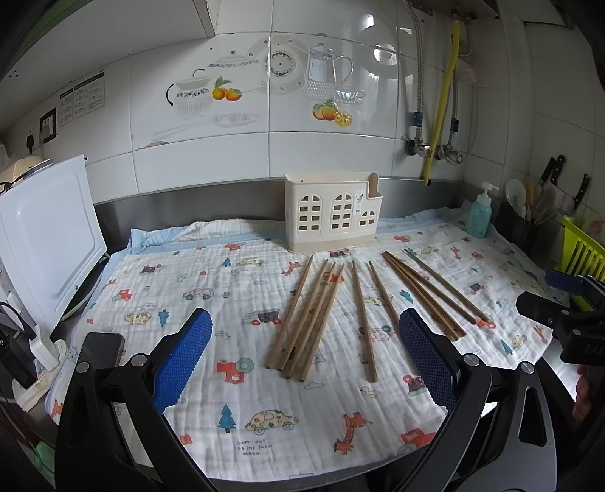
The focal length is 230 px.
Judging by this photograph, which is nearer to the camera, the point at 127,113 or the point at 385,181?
the point at 127,113

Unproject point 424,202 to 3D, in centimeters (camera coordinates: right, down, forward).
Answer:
(36.3, -12.9, 64.1)

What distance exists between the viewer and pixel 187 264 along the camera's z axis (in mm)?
406

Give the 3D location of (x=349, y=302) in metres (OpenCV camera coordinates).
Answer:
(0.066, 0.087, 0.337)

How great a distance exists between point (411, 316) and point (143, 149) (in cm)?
58.2

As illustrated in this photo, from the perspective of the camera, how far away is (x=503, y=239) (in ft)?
1.568

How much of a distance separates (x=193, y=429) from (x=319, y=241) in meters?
0.379

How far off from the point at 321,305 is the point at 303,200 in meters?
0.184

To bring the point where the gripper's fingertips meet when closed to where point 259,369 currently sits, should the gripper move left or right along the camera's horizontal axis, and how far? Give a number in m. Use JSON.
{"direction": "left", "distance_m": 0.052}

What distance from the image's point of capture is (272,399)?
0.203 metres

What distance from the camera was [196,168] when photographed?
1.546 ft

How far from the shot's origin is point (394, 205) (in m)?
0.617

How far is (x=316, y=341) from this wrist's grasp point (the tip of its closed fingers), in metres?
0.162

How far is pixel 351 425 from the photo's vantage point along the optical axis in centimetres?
17.6

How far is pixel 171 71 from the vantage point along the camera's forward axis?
340 millimetres

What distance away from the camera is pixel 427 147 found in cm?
50.2

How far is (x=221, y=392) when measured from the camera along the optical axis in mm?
203

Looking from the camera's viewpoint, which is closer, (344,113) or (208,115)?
(208,115)

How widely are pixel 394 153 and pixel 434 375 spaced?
615 millimetres

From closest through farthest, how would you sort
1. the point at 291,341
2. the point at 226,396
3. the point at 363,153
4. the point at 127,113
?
the point at 226,396
the point at 291,341
the point at 127,113
the point at 363,153

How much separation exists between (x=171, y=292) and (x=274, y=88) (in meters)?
0.458

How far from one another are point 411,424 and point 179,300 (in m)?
0.356

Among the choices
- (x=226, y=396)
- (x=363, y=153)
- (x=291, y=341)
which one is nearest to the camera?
(x=226, y=396)

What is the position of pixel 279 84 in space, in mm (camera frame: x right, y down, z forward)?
(-57, -354, 424)

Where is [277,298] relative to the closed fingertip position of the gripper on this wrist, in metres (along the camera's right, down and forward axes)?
(-0.042, 0.046, 0.211)

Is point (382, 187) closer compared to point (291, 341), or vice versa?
point (291, 341)

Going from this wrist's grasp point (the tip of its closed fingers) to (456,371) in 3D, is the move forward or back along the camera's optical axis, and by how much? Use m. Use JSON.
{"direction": "back", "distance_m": 0.072}
